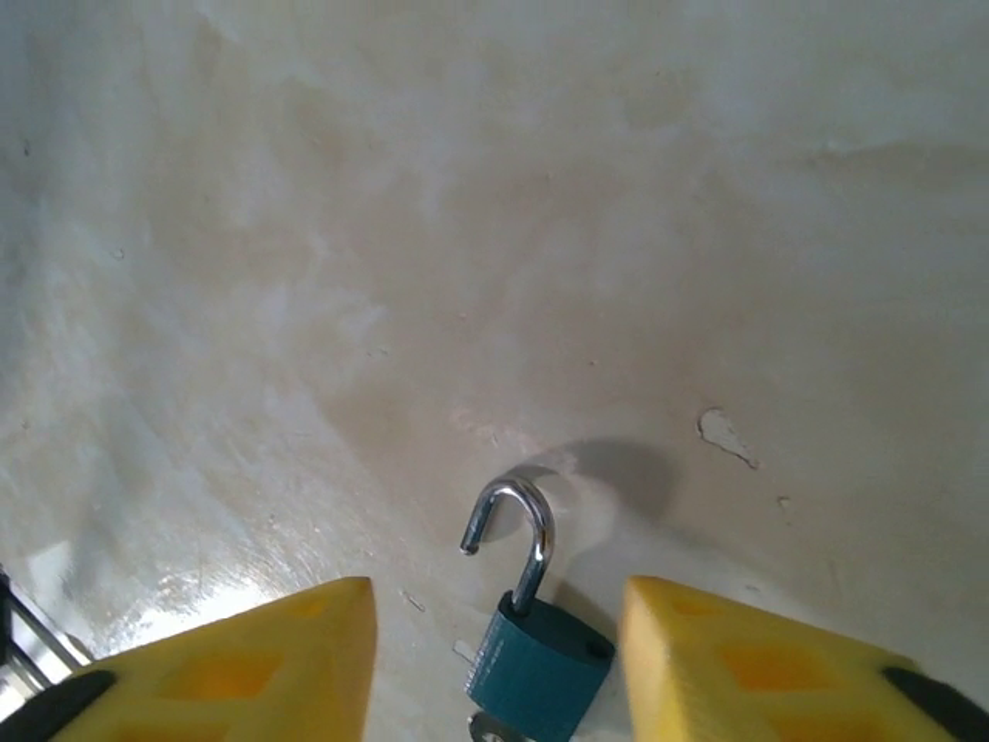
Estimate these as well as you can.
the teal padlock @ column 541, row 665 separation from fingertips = 1.3 inches.
